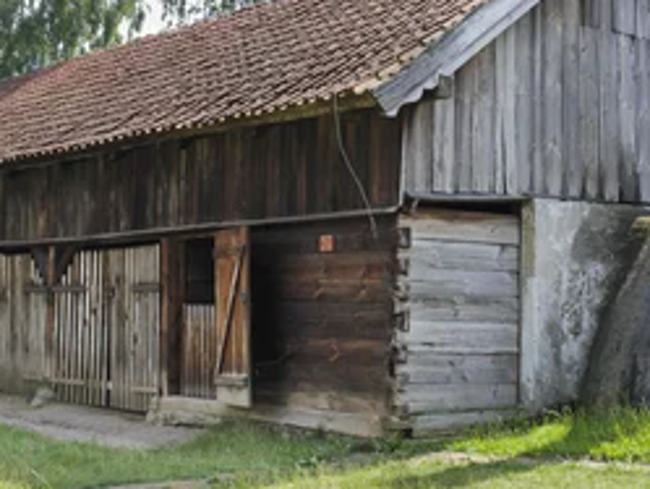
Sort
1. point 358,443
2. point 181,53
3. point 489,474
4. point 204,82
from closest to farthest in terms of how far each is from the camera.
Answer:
point 489,474 → point 358,443 → point 204,82 → point 181,53

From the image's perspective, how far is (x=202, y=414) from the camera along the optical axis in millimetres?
15132

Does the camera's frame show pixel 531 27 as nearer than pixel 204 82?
Yes

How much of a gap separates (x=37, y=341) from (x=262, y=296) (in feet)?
18.4

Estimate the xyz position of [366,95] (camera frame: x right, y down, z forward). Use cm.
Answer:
(40, -142, 1153)

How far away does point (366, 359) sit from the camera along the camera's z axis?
1295 cm

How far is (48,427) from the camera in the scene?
15666mm

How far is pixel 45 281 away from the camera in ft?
61.2

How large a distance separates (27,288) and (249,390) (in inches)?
253

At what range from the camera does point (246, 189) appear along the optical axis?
14.5 metres

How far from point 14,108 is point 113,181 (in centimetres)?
649

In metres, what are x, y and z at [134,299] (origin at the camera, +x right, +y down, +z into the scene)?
(-2.55, 0.72, 16.66)

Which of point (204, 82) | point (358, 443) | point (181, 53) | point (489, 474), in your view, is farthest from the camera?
point (181, 53)

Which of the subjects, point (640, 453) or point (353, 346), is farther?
point (353, 346)

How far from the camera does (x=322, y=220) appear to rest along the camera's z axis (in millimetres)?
13599

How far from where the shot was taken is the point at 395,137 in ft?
40.6

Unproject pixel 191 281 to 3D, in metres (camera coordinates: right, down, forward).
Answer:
(-1.75, 0.47, 16.29)

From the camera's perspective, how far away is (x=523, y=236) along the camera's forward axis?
529 inches

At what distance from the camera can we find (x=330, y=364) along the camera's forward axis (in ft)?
44.3

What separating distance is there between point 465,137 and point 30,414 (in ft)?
26.0

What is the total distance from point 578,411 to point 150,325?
6.21 m

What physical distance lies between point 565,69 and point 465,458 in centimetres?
481

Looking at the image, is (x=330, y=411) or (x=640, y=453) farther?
(x=330, y=411)
